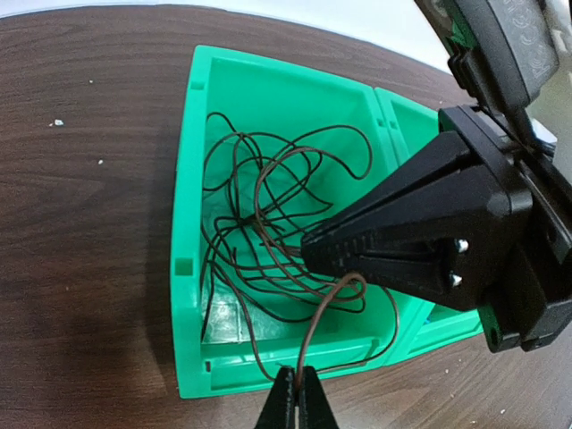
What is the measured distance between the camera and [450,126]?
0.377 ft

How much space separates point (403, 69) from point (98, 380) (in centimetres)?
49.6

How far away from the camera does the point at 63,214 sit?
155 millimetres

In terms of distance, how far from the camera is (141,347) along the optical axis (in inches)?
5.87

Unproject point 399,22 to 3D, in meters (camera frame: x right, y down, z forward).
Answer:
(0.169, -0.320, 0.387)

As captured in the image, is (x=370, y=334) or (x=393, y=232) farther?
(x=370, y=334)

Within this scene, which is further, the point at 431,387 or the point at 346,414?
the point at 431,387

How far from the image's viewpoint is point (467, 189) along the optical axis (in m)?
0.086

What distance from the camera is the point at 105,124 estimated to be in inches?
7.36

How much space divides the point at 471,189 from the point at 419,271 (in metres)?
0.045

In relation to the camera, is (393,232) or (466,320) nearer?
(393,232)

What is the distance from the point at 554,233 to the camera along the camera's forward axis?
0.069 m

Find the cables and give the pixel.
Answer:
(268,234)

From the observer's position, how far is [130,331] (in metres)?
0.150

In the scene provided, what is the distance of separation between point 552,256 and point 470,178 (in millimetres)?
39

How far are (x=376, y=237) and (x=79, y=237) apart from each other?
17.1 centimetres

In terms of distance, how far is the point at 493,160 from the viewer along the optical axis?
89mm

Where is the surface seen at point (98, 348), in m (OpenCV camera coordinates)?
(-0.112, 0.072, 0.138)
